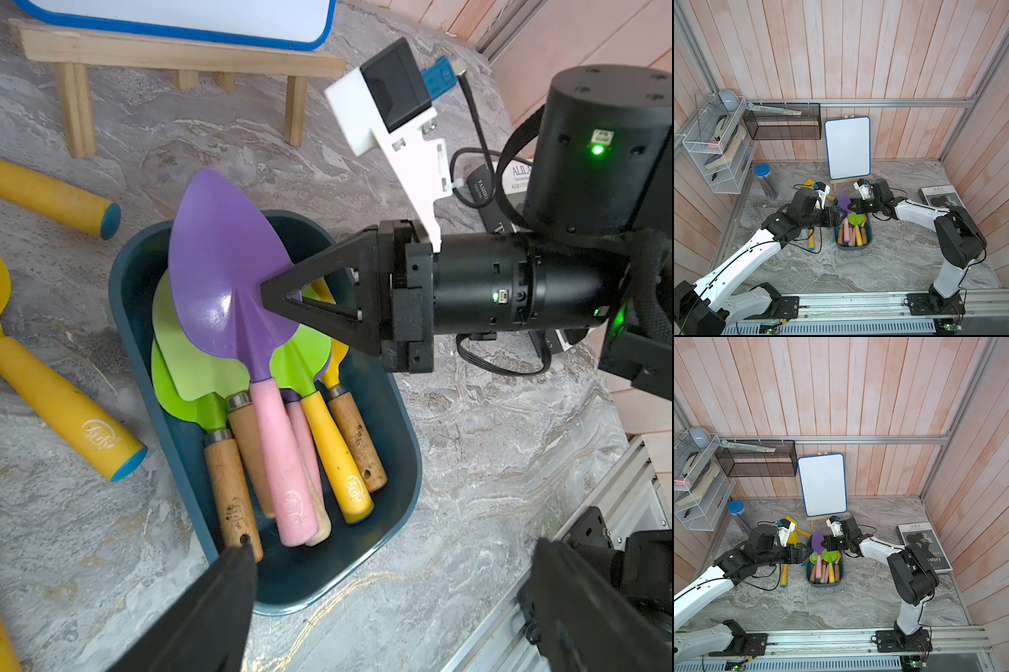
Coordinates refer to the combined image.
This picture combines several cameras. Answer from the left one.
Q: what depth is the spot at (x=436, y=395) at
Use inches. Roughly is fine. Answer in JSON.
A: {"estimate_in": 16}
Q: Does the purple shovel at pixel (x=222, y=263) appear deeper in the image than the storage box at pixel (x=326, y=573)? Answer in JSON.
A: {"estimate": false}
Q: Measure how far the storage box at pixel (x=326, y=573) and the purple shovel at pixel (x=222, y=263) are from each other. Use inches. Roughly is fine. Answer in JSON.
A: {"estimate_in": 8}
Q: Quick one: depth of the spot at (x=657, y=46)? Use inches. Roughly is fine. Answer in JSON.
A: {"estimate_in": 19}
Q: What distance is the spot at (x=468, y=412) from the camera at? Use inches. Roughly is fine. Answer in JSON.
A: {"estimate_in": 16}
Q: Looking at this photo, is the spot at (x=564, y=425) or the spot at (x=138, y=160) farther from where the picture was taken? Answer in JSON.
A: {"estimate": "spot at (x=564, y=425)"}
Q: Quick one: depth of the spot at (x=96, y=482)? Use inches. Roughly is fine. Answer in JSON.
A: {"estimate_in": 10}
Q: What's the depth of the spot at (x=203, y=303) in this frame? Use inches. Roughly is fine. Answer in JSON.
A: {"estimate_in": 9}
